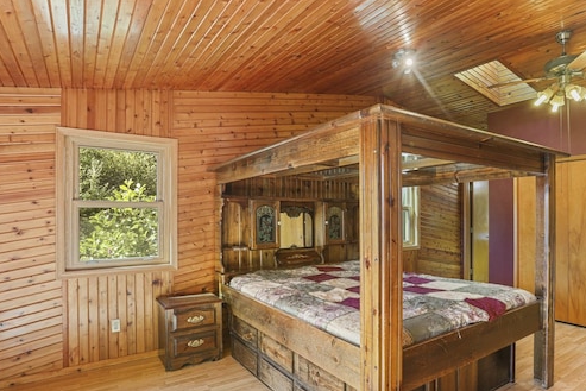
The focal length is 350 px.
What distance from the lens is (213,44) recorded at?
9.00ft

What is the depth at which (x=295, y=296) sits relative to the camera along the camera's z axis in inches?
107

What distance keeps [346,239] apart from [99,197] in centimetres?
292

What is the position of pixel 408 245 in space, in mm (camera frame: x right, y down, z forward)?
(2007, 869, 5908)

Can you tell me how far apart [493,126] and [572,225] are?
1.87 m

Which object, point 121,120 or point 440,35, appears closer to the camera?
point 440,35

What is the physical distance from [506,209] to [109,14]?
525 centimetres

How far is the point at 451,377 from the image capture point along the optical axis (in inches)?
89.8

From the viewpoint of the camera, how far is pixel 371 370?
5.61 feet

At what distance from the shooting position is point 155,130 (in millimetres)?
3724

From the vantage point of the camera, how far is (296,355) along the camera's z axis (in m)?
2.50

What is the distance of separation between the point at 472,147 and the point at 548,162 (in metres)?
1.07

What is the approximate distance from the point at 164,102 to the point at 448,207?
5433 mm

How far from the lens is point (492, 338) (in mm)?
2295

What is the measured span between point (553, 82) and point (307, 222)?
3.18m

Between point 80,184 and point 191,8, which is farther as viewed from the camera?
point 80,184

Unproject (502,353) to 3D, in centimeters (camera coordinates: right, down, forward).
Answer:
(171, 129, 270)

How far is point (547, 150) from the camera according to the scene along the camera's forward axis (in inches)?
101

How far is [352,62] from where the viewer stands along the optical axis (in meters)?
3.42

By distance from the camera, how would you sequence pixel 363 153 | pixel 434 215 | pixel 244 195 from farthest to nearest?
pixel 434 215, pixel 244 195, pixel 363 153

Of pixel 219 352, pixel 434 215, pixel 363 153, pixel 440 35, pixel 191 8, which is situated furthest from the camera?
pixel 434 215

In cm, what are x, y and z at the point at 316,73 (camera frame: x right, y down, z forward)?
(26, -127, 371)
